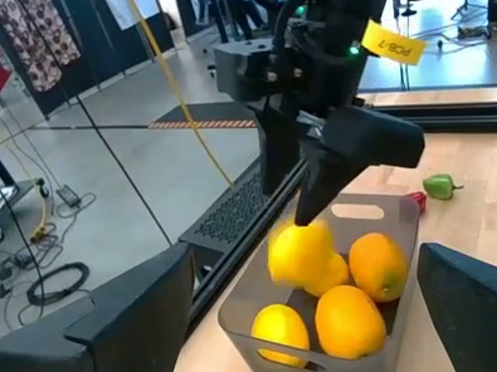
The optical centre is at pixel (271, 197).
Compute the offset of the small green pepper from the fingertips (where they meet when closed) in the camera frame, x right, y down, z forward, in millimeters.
[200, -33, 398]
